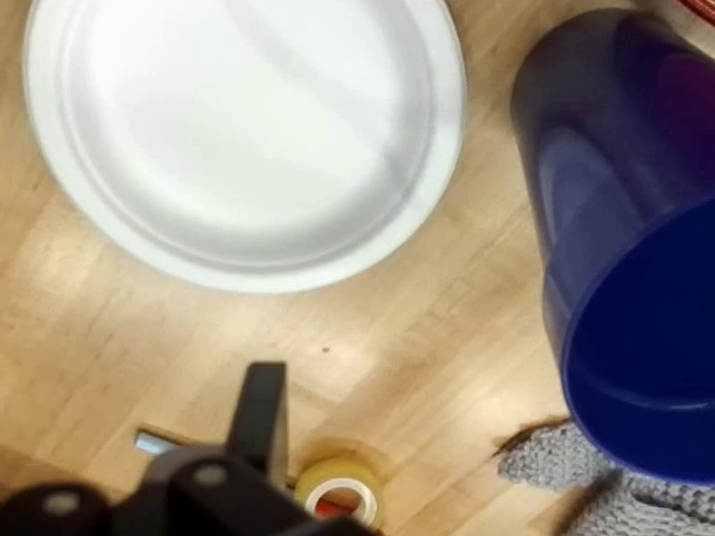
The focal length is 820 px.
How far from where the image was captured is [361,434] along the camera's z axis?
15.84 inches

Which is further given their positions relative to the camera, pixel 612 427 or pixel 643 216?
pixel 612 427

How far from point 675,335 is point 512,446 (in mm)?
187

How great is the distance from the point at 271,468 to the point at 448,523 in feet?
1.108

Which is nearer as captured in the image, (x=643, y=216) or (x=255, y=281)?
(x=643, y=216)

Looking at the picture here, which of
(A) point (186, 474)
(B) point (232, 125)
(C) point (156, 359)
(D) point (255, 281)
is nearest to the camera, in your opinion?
(A) point (186, 474)

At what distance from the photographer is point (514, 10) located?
289mm

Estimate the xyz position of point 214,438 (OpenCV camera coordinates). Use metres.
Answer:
(-0.072, 0.085, 0.405)

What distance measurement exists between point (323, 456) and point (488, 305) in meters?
0.121

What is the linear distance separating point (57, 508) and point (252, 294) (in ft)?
0.835

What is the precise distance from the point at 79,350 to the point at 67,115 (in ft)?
0.407

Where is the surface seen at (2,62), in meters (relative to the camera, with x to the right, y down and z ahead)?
(-0.129, -0.074, 0.301)

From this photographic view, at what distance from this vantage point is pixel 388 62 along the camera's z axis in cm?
28.7

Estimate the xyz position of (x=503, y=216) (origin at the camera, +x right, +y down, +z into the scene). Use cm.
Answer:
(5.9, -2.1, 33.3)

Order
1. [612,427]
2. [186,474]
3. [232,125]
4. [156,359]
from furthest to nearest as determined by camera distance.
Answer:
[156,359] → [232,125] → [612,427] → [186,474]

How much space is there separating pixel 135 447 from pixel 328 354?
0.116m

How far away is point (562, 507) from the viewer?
16.97 inches

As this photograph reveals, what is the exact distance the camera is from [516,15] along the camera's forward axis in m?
0.289

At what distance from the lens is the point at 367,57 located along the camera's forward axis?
0.288 meters

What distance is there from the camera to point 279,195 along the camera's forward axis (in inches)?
12.52

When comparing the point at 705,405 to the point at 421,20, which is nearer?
the point at 705,405

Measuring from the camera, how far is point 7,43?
0.976 feet

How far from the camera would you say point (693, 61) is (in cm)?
23.2
